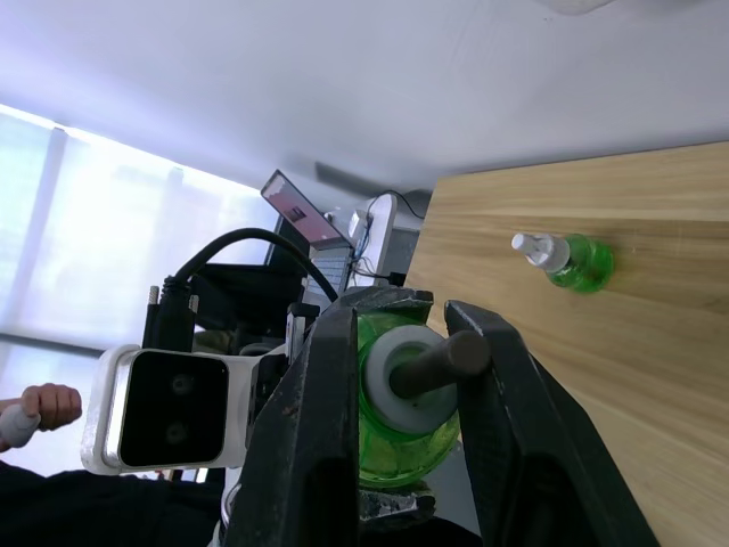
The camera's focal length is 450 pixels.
Which has the larger depth value, the dark wick at [437, 359] or the point at [478, 132]?
A. the point at [478, 132]
B. the dark wick at [437, 359]
A. the point at [478, 132]
depth from camera for the point at [551, 333]
A. 589mm
B. 390mm
B. 390mm
Estimate the camera's range to the point at [370, 242].
A. 943mm
B. 539mm
C. 1648mm
D. 309mm
A. 943mm
